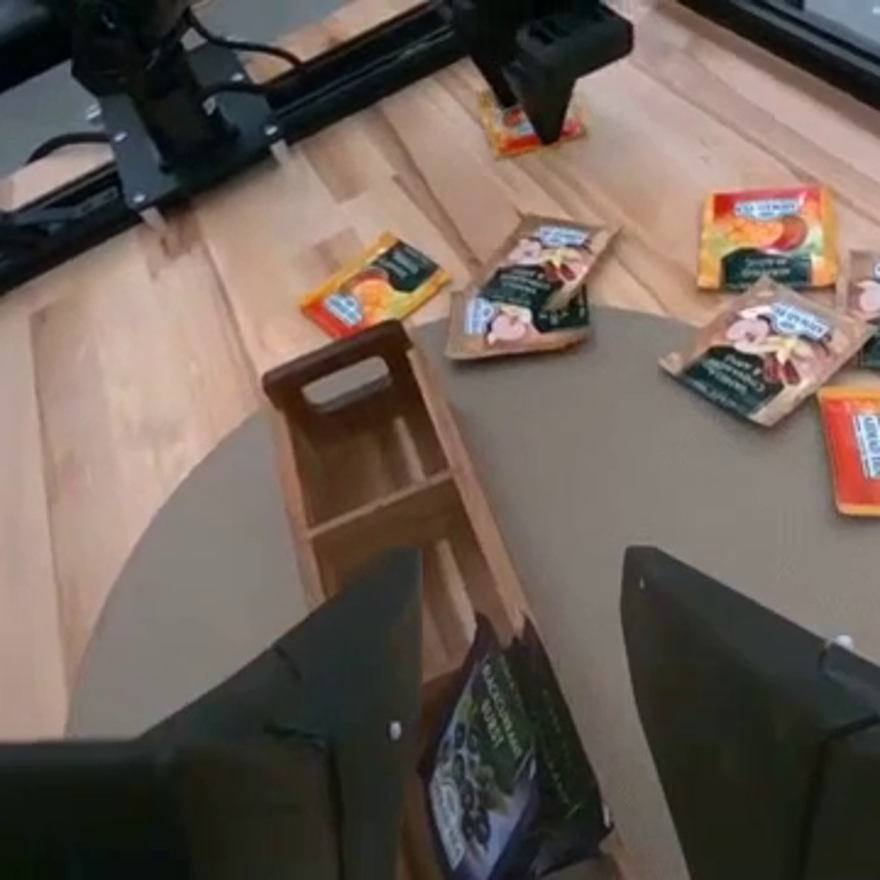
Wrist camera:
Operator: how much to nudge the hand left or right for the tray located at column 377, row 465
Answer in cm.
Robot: Left by 4.9 cm.
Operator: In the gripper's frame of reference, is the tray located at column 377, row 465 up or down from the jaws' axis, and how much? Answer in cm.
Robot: Down by 8.9 cm.
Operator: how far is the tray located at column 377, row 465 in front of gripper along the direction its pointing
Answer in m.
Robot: 0.261 m.
